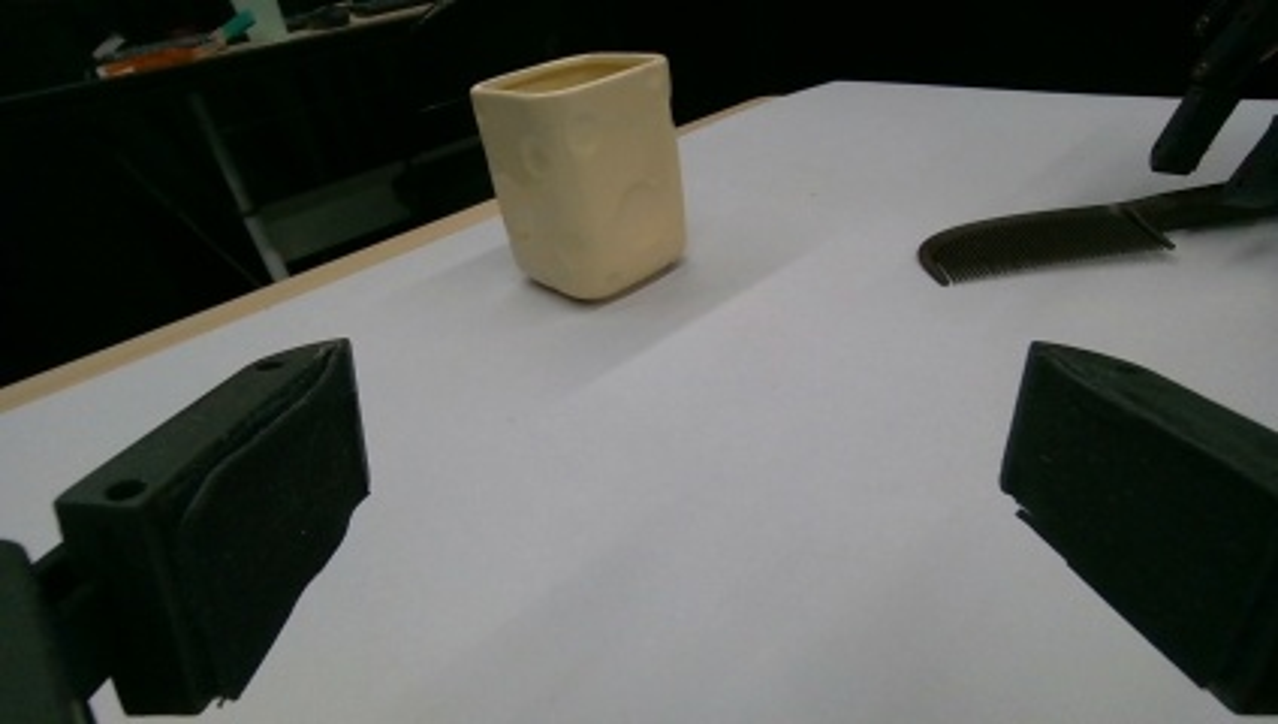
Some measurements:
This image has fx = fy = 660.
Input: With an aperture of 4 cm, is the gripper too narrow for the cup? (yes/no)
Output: Yes
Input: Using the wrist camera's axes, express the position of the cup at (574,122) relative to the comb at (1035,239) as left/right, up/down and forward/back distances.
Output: Left: 23.4 cm / up: 4.6 cm / back: 3.8 cm
